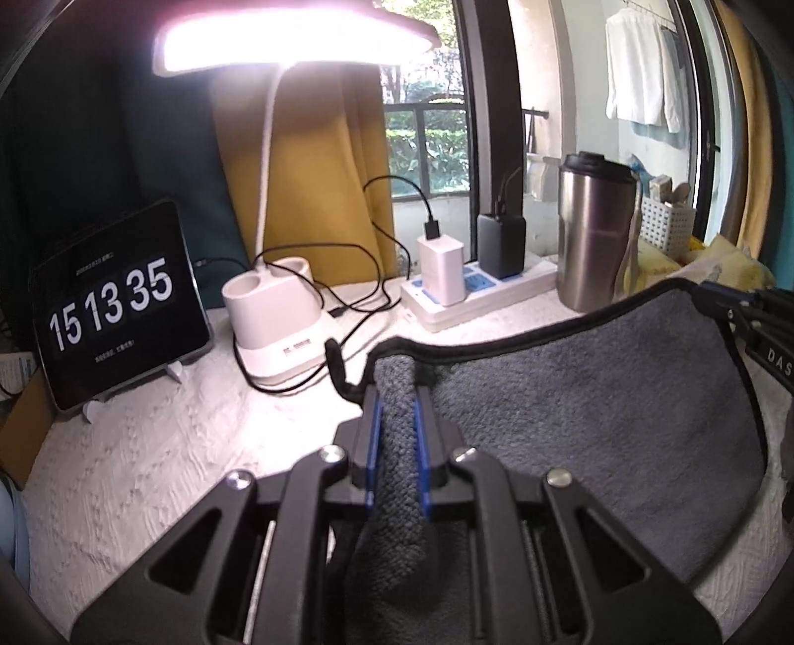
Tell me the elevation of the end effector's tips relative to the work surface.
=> about 76 millimeters
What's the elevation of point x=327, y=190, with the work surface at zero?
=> about 135 millimeters
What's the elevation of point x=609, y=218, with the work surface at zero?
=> about 116 millimeters
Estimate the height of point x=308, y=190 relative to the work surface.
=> about 138 millimeters
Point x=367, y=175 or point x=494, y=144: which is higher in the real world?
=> point x=494, y=144
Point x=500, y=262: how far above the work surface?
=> about 48 millimeters
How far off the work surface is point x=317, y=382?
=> about 0 millimeters
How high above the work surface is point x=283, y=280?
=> about 66 millimeters
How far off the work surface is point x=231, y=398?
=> about 0 millimeters
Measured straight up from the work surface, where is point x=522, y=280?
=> about 26 millimeters
